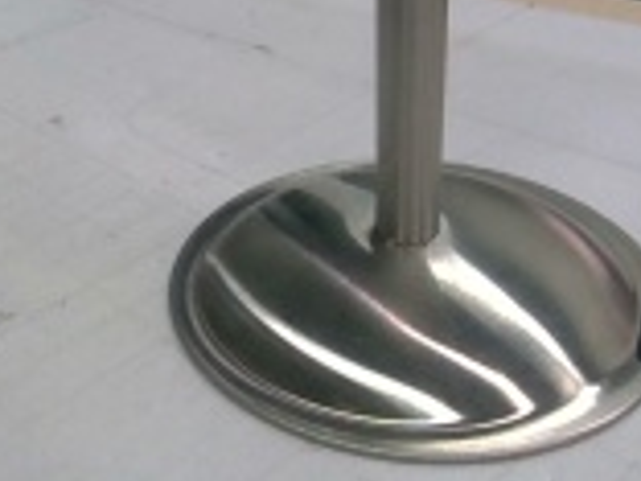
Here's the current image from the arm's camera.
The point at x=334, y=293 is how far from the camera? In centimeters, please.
About 27.5 cm.
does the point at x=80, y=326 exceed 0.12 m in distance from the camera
Yep.
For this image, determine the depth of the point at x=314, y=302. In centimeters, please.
About 27.3 cm.
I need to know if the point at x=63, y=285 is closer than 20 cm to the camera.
Nope.
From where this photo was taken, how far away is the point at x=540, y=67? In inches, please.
About 16.8 in.
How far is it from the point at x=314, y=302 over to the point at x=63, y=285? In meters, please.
About 0.083 m.
